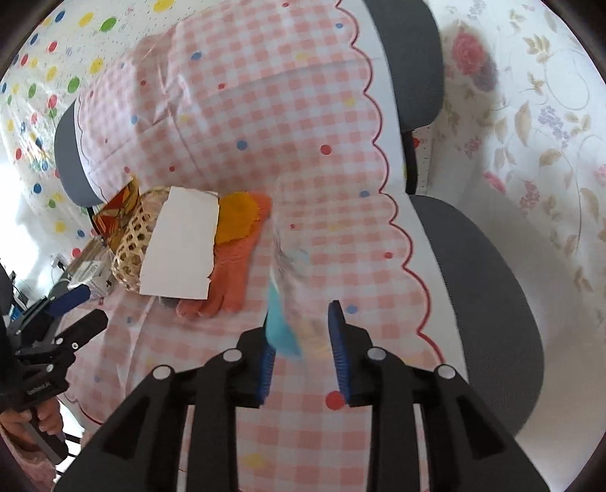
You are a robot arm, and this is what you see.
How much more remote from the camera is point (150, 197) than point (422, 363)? Point (150, 197) sits deeper in the scene than point (422, 363), by 11.5 centimeters.
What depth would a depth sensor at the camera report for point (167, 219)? Point (167, 219) is at a depth of 24.8 centimeters.
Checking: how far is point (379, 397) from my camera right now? Point (379, 397) is at a depth of 5.6 centimeters.
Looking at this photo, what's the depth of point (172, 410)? The image puts point (172, 410) at a depth of 5.4 centimeters.
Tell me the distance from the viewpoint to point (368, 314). Point (368, 314) appears at a camera distance of 18.9 centimeters.
